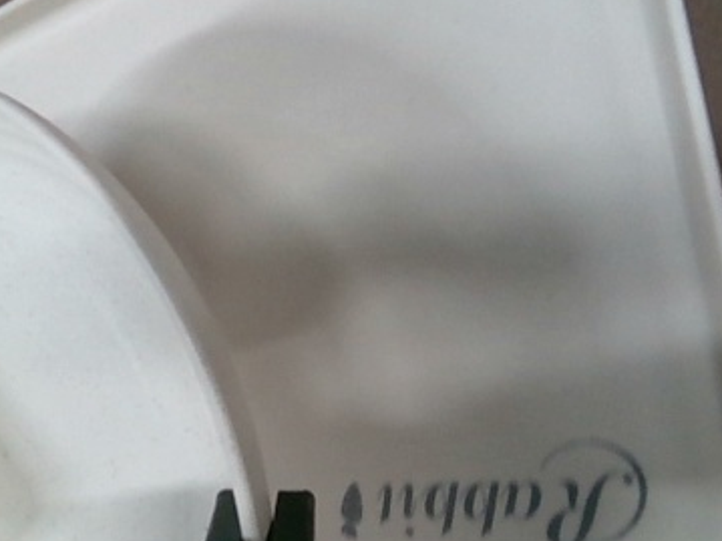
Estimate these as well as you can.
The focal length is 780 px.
Range to the surface at (x=300, y=242)? A rough figure will do. Write numbers in words. Answer: Twenty-two centimetres.
Looking at this photo, what's the depth of the surface at (x=610, y=487)? A rough figure will do. Write numbers in words. Answer: Nineteen centimetres.
What distance separates the surface at (x=354, y=117) from the camera? A rough figure will do. Write numbers in words. Answer: Twenty centimetres.
Guess how far the surface at (x=387, y=43) is from the lens. A rough figure will do. Write numbers in words. Answer: Twenty centimetres.
Depth of the surface at (x=529, y=409) from the viewer? A rough figure will do. Write numbers in words. Answer: Twenty centimetres.
Guess how far the surface at (x=692, y=33) is from the lens. A rough figure will do. Write numbers in words. Answer: Seventeen centimetres.
Estimate the camera's range to the surface at (x=584, y=304). A rough figure will do. Write numbers in words. Answer: Nineteen centimetres.
